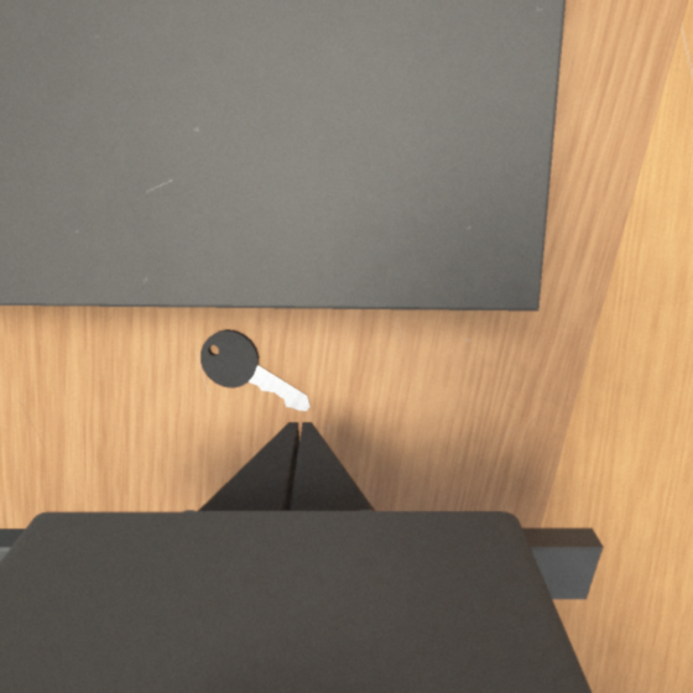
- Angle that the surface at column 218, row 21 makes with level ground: 0°
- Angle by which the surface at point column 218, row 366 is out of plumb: 90°
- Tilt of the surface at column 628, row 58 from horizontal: 0°
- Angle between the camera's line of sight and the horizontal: 74°
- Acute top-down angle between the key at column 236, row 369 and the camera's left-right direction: 22°
